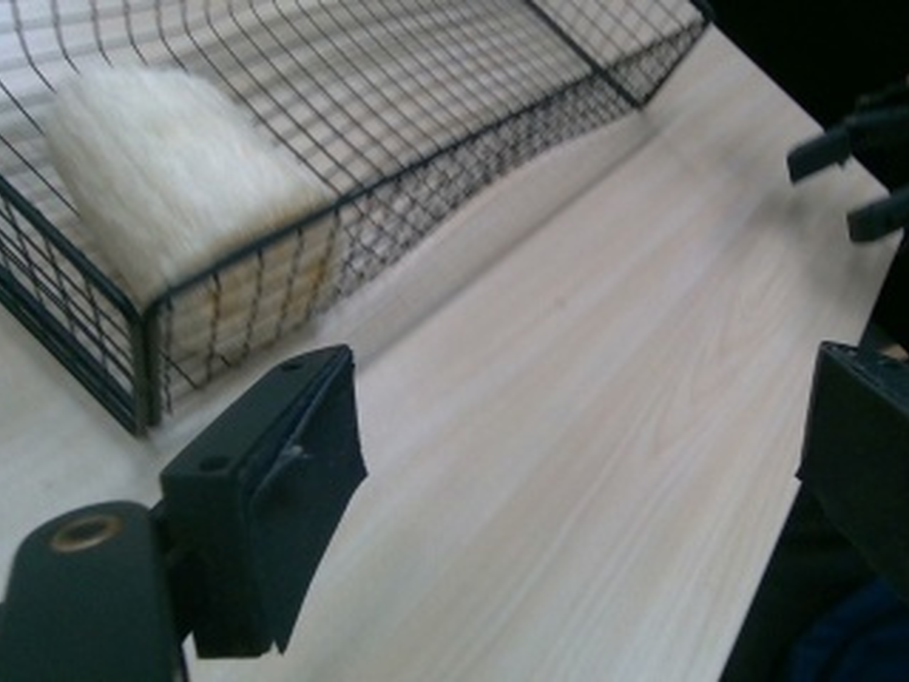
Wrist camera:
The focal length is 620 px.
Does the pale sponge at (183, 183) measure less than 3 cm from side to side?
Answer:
no
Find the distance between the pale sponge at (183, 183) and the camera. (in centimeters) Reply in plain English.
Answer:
The depth of the pale sponge at (183, 183) is 17.1 cm.
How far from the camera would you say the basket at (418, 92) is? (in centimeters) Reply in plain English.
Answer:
The z-distance from the camera to the basket at (418, 92) is 32.9 cm.
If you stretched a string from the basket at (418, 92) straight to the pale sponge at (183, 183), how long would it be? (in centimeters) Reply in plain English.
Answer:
The vector from the basket at (418, 92) to the pale sponge at (183, 183) has a length of 18.6 cm.
